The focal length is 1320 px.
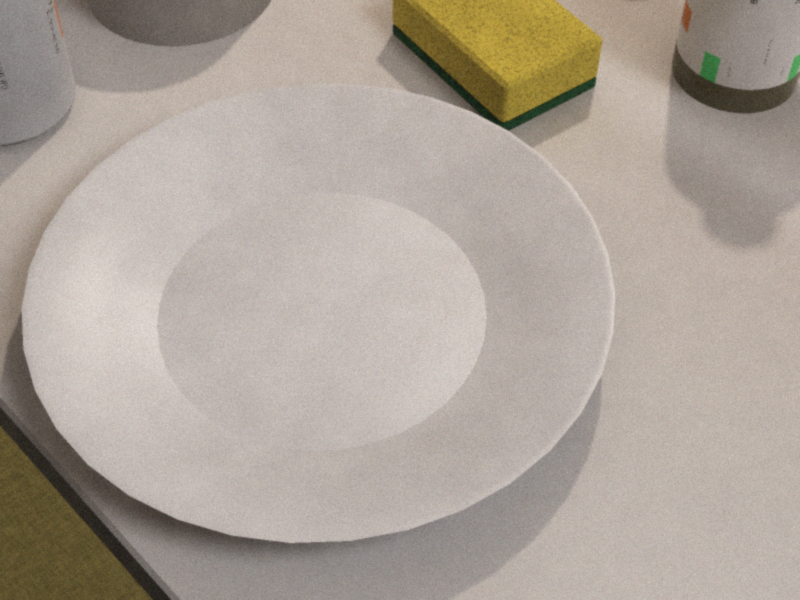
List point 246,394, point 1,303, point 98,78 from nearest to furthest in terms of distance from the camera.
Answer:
point 246,394 → point 1,303 → point 98,78

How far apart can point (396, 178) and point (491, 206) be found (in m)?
0.046

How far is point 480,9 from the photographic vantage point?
62.7cm

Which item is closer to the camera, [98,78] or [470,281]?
[470,281]

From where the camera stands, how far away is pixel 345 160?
0.593 metres

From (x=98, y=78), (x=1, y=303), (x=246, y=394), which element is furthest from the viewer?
(x=98, y=78)

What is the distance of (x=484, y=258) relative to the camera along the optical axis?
22.08 inches

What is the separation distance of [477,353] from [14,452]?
1.190m

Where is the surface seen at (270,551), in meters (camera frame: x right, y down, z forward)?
(-0.047, 0.092, 0.479)

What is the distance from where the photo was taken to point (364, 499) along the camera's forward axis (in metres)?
0.475

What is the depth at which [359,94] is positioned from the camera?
601 mm

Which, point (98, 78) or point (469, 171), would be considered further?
point (98, 78)

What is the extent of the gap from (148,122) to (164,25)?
0.185 ft

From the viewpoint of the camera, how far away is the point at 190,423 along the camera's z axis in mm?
507

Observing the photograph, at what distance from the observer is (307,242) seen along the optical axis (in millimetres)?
569

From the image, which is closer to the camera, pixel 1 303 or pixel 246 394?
pixel 246 394

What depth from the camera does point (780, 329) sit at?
0.545 metres

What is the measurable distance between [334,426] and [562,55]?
214 millimetres

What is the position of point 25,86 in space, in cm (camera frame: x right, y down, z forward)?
(-16.7, -9.5, 58.6)

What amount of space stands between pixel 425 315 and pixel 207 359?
9.1cm

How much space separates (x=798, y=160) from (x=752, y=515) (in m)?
0.194

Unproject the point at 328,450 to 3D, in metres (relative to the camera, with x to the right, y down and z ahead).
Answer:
(-0.027, 0.057, 0.502)

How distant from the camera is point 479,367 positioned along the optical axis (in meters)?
0.526
